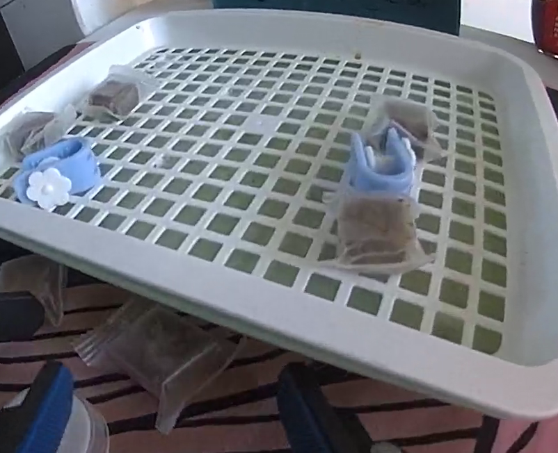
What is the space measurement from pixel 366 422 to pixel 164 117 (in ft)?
0.643

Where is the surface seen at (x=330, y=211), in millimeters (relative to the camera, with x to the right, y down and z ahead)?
(21, -6, 175)

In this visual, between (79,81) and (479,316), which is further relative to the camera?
(79,81)

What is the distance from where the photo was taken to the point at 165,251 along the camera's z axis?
126mm

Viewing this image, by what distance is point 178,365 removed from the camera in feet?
0.427

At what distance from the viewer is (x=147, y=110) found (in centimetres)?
25.0

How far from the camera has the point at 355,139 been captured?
7.02 inches

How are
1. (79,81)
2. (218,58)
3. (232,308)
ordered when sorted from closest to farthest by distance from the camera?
(232,308), (79,81), (218,58)

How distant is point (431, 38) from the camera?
10.40 inches

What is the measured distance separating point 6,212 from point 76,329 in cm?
5.6

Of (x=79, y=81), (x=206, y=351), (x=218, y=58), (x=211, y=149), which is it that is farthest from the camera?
(x=218, y=58)

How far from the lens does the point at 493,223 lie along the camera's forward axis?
17.1 centimetres

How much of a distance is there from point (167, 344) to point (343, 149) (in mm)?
128

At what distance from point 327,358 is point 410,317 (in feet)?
0.151

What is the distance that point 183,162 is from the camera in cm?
20.5

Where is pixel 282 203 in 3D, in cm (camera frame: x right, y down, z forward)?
(0.1, -0.9, 18.0)

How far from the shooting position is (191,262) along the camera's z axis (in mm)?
123

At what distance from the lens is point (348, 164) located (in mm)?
199

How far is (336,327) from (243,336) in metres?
0.049

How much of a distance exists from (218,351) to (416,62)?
0.240 meters

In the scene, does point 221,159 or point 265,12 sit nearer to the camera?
point 221,159

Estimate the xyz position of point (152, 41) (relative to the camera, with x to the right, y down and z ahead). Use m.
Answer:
(-0.099, -0.159, 0.327)

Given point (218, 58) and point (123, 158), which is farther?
point (218, 58)
